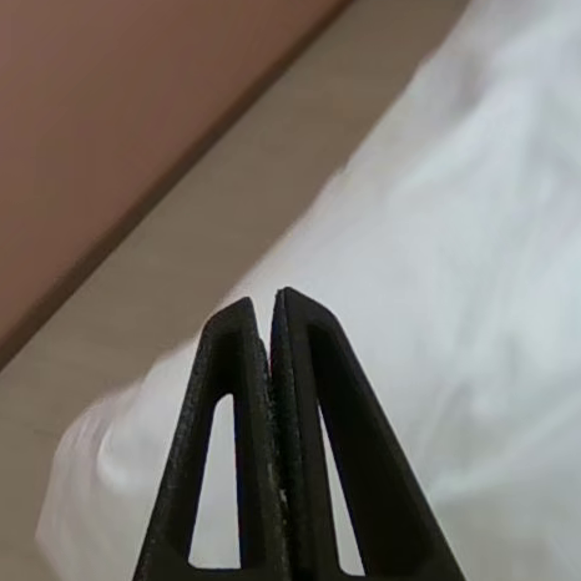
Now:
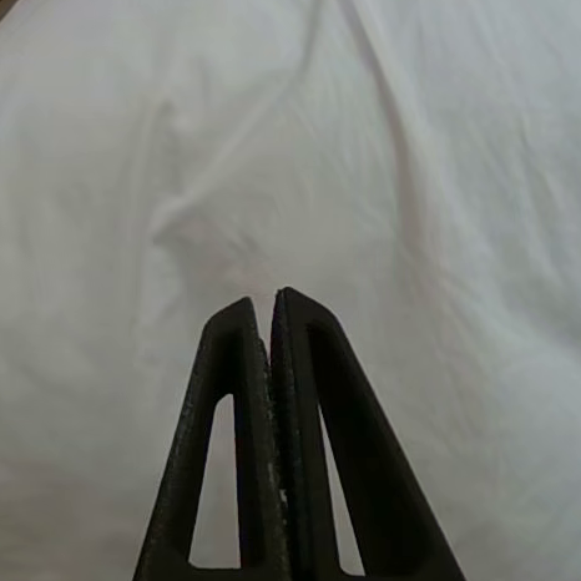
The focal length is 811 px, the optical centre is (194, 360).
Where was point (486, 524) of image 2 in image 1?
out of view
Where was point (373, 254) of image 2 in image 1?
out of view
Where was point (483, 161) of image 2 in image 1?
out of view
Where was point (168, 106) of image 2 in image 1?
[467, 385]
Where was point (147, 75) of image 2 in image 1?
[448, 345]
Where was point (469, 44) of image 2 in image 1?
out of view
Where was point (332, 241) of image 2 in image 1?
out of view
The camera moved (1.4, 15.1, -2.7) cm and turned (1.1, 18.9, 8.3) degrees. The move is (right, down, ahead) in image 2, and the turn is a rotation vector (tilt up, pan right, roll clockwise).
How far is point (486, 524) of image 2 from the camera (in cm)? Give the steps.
Same point in image 1: out of view, so can't triangulate
Estimated depth ≈ 46.1 cm
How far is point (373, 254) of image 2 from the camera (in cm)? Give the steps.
Same point in image 1: out of view, so can't triangulate
Estimated depth ≈ 44.3 cm
